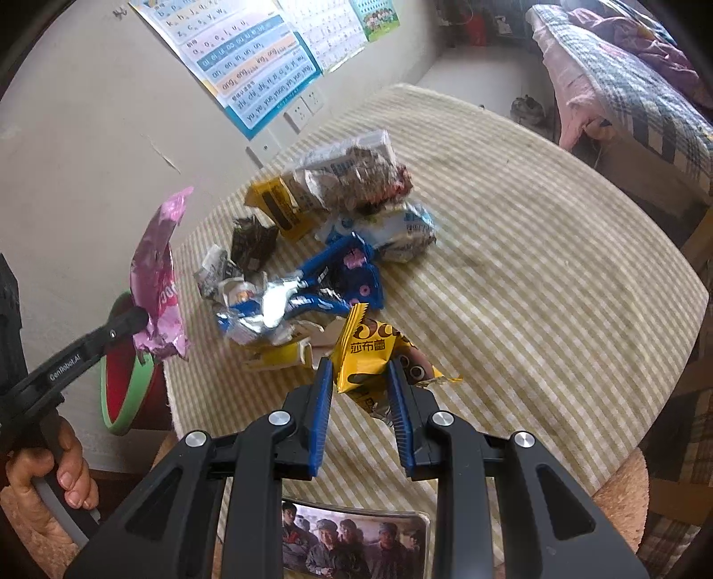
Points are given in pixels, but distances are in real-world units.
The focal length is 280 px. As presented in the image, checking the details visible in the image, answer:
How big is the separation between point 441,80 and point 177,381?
1.71 m

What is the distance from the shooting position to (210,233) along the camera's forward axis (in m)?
0.36

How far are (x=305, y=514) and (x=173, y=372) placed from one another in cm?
23.4

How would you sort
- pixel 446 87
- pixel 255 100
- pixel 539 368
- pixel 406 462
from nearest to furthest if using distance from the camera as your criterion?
pixel 406 462
pixel 539 368
pixel 255 100
pixel 446 87

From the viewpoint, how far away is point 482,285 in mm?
189

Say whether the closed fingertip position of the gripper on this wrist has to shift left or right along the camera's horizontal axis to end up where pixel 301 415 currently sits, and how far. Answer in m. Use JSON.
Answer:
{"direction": "left", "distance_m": 0.019}

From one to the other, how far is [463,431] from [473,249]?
16.6cm

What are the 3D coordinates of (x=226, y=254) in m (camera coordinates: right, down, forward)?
(-0.147, -0.053, 0.278)

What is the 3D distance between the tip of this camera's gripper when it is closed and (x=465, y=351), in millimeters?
86

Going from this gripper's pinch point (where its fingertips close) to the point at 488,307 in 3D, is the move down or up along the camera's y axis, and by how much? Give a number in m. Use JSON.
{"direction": "up", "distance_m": 0.033}

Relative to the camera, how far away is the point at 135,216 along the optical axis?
1.392ft

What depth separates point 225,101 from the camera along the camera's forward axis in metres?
0.49

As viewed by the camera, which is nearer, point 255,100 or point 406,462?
point 406,462

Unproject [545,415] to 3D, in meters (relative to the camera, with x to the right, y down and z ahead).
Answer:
(0.122, 0.075, 0.137)

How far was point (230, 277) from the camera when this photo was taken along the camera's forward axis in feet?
0.86

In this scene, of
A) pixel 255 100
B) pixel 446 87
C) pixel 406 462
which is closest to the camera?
pixel 406 462

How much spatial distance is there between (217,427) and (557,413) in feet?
0.94

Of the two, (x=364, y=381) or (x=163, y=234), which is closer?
(x=364, y=381)

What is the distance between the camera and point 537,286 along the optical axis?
0.17m

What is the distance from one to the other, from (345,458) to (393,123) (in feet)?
1.25

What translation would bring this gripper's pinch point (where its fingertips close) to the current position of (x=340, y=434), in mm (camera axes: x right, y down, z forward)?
(-14, 61, 54)

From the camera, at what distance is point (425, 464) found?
6.3 cm

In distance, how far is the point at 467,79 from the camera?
41.10 inches

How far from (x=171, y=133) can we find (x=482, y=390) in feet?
2.33

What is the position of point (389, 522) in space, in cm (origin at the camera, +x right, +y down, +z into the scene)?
(2.1, 14.8, 13.9)

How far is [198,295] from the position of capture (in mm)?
311

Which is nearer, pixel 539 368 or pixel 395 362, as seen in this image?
pixel 395 362
